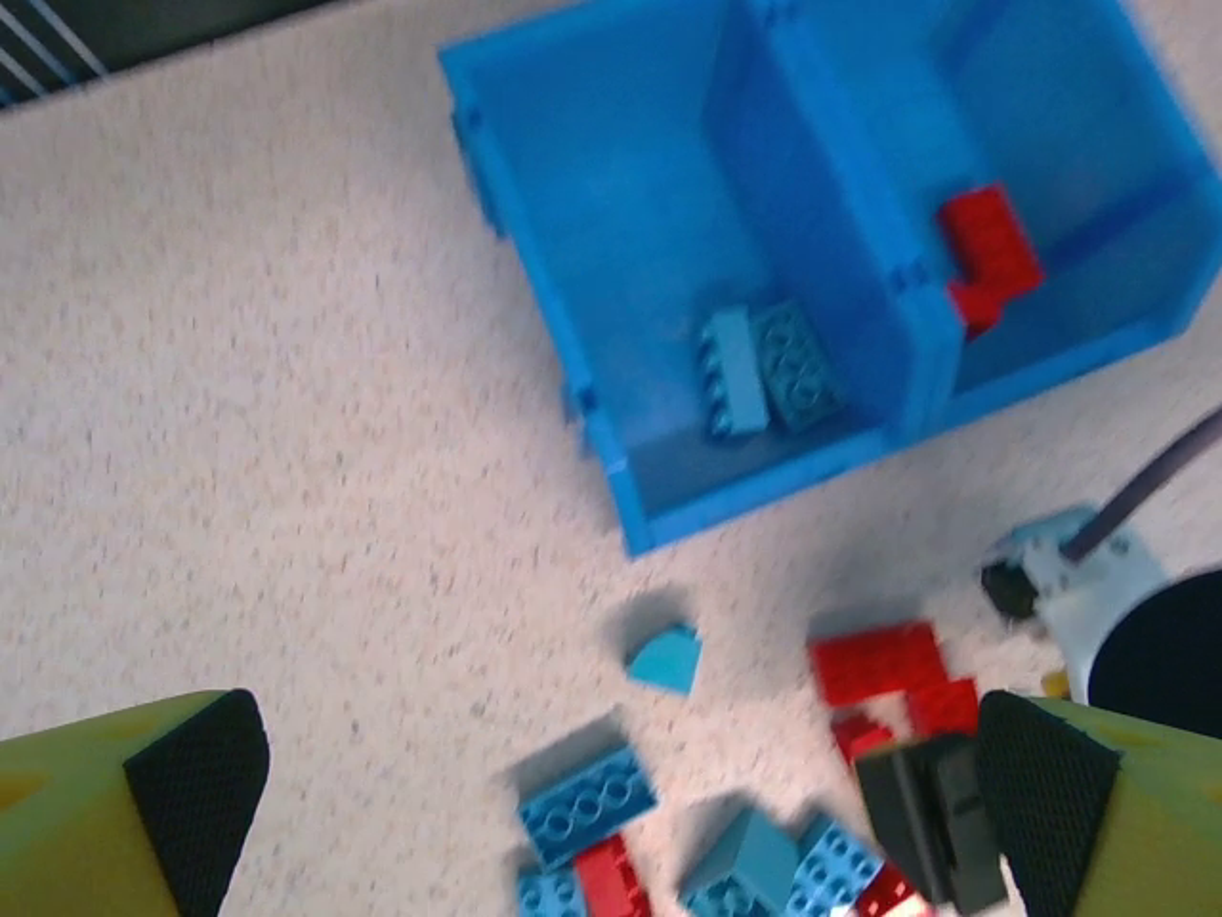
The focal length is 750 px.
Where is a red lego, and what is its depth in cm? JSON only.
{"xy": [860, 667], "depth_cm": 37.7}
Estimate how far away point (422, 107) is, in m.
0.441
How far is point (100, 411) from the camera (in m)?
0.406
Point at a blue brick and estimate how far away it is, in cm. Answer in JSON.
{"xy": [596, 801], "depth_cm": 36.2}
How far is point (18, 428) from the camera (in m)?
0.403
